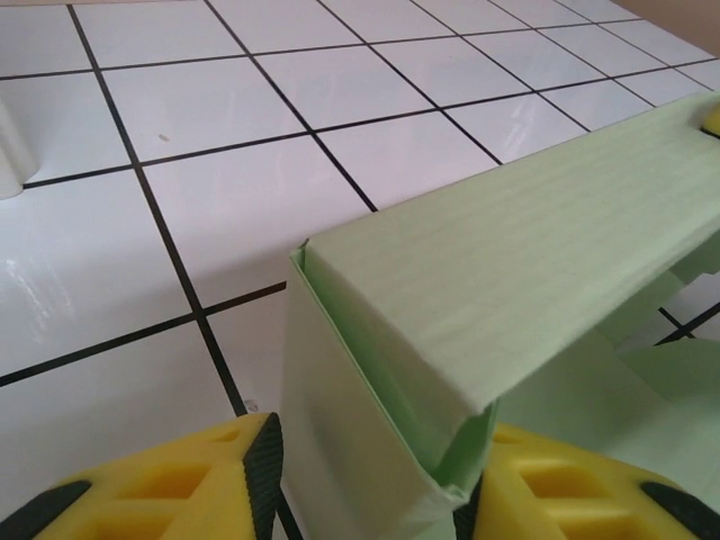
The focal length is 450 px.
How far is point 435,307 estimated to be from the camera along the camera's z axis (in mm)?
63

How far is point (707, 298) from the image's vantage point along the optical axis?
229mm

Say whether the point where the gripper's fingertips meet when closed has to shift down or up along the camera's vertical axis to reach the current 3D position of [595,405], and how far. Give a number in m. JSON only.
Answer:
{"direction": "down", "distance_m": 0.019}

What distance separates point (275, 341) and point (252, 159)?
11.5 centimetres

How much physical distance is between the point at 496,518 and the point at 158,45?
0.347m

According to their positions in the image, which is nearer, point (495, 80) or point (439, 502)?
point (439, 502)

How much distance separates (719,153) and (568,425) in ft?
0.351

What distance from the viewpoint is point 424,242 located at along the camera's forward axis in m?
0.073

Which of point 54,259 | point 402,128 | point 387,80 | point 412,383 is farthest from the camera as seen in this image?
point 387,80

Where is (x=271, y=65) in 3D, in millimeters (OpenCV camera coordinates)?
(-61, -146, 313)

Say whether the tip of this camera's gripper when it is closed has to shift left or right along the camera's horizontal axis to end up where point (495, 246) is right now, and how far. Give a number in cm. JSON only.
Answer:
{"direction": "right", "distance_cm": 2.1}

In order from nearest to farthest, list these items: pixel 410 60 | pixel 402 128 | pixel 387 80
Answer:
pixel 402 128, pixel 387 80, pixel 410 60

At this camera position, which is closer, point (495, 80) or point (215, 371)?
point (215, 371)

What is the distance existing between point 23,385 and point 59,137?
5.59 inches

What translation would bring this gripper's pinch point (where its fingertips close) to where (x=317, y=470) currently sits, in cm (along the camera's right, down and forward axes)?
(-1.1, 1.1, 0.8)

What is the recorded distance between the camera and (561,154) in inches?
3.82

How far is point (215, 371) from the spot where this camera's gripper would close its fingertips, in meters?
0.087

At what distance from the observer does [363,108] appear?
0.294 meters

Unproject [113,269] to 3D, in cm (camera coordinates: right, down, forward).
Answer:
(-10.1, -0.1, 18.3)

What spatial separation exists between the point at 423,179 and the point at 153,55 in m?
0.202

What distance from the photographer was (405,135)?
0.927 ft

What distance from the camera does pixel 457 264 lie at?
2.75 inches

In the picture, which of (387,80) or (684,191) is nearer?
(684,191)

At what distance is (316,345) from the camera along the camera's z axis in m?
0.078

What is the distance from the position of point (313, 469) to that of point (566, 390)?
119 millimetres

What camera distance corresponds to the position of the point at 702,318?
0.720 ft

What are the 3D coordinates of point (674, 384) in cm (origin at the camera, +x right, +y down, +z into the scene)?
(13.5, 4.8, 18.8)
